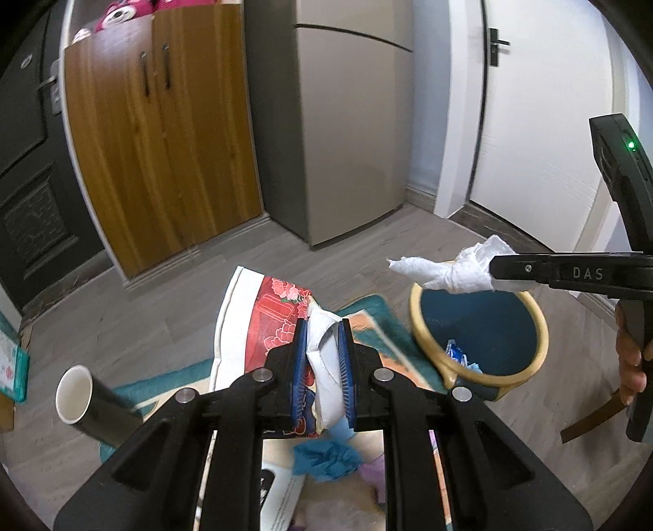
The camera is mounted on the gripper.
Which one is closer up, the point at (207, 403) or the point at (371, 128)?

the point at (207, 403)

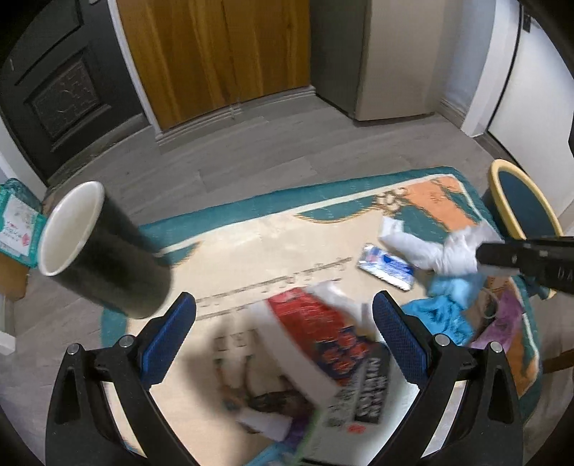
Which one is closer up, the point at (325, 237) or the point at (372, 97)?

the point at (325, 237)

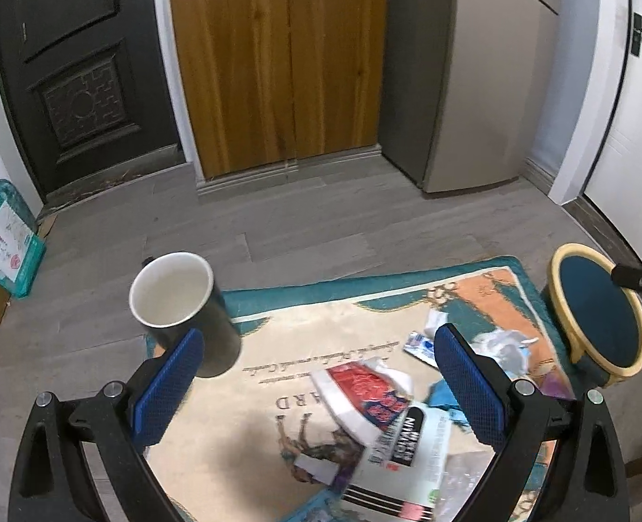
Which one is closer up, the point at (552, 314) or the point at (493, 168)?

the point at (552, 314)

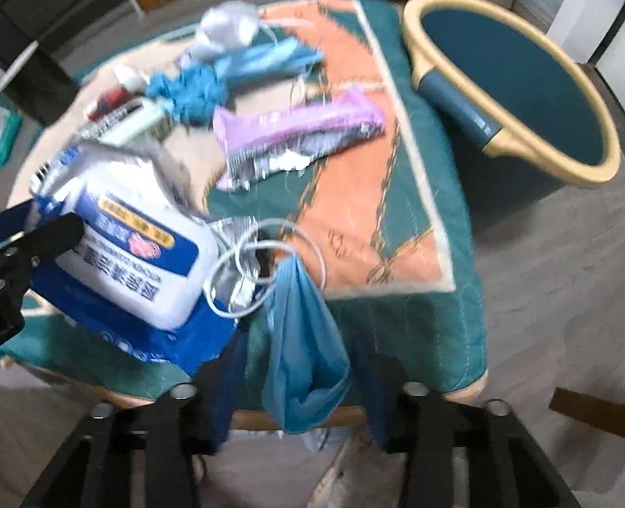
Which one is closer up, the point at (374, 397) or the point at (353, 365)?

the point at (374, 397)

